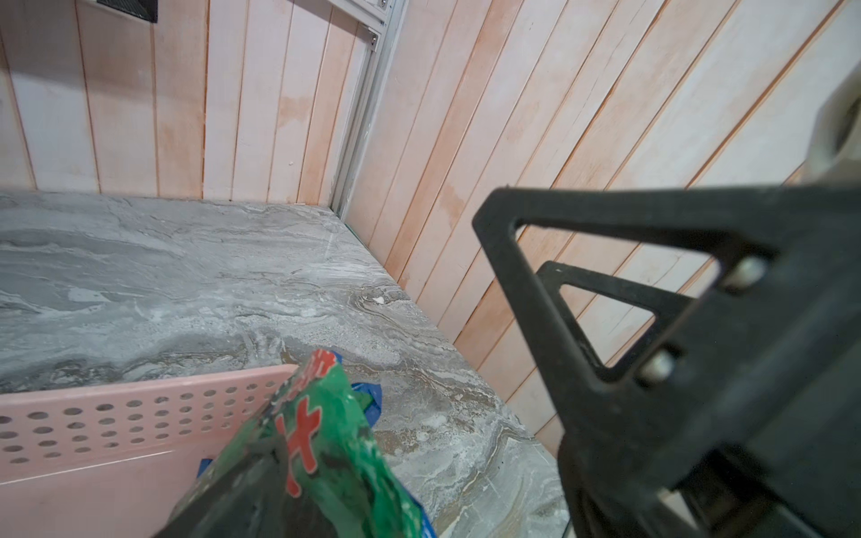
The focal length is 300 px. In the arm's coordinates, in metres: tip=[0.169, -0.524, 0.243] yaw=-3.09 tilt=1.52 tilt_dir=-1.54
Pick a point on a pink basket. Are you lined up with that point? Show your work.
Pink basket: at (106, 449)
Where the gripper would land if lowered vertically: below the image
Error right in the image ≈ -0.165 m
Error up in the image ≈ 0.072 m
Image right, in the arm's axes = (cos(yaw), sin(yaw)) = (cos(-3.09), sin(-3.09)) = (-0.999, -0.052)
Image up, in the arm's axes = (-sin(yaw), cos(yaw)) = (0.052, -0.999)
Move = error right × image right + error up × image up = -0.165 × (-0.999, -0.052) + 0.072 × (0.052, -0.999) = (0.169, -0.063) m
New position = tip + move = (0.169, -0.524) + (0.169, -0.063) = (0.338, -0.587) m
Distance to move = √(0.169² + (-0.063)²) = 0.180 m
Lined up (within 0.02 m)? 0.180 ≥ 0.02, so no
